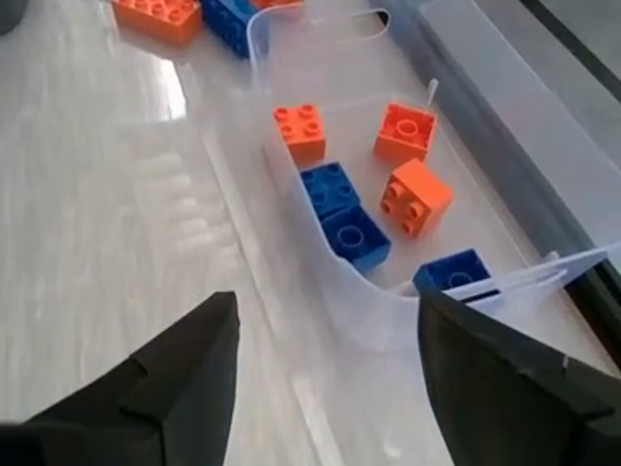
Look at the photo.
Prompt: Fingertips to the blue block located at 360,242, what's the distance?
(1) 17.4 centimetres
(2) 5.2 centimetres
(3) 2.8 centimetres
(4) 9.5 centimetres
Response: 1

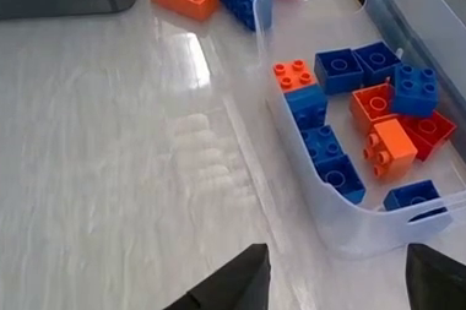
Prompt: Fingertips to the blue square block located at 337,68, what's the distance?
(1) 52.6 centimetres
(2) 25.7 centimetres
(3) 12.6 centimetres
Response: 2

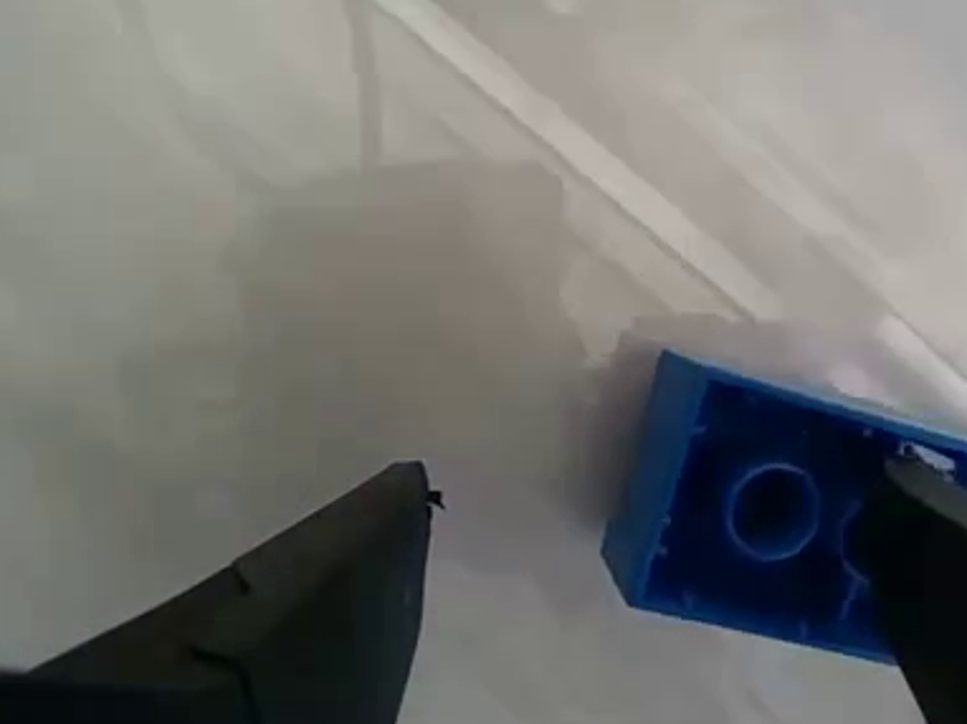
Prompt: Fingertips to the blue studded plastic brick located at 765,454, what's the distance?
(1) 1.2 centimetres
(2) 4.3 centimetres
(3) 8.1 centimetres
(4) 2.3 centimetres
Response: 4

